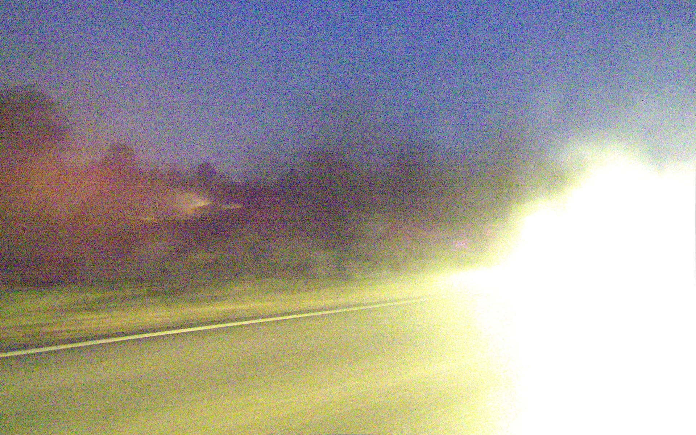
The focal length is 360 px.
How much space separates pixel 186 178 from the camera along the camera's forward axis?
27.9 feet

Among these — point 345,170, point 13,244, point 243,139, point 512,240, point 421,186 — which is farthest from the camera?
point 512,240

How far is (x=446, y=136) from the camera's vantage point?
42.4 ft

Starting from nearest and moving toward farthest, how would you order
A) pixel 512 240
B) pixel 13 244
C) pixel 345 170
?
pixel 13 244 < pixel 345 170 < pixel 512 240

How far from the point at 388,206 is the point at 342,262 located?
2.81 metres

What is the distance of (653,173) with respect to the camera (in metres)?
22.9

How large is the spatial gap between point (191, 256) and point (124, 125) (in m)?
3.04

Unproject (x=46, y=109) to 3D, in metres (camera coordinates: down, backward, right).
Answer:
(-2.10, -7.06, -6.02)

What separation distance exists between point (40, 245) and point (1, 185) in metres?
1.63

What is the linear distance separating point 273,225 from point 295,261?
116 cm

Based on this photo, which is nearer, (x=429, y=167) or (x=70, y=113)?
(x=70, y=113)

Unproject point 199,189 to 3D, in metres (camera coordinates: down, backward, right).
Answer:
(-0.71, -8.56, -3.62)

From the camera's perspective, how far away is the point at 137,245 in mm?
8073

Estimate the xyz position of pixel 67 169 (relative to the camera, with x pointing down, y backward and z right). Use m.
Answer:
(-0.95, -6.91, -5.48)

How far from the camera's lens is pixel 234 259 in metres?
8.63

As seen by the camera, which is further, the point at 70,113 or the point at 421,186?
the point at 421,186

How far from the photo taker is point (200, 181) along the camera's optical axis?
8.63m

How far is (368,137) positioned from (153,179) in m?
5.98

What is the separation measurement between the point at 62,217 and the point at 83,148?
1509mm

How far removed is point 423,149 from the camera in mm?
13404

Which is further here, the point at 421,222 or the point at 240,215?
the point at 421,222

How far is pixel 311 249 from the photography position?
32.1 feet

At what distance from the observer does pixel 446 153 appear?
12998 mm
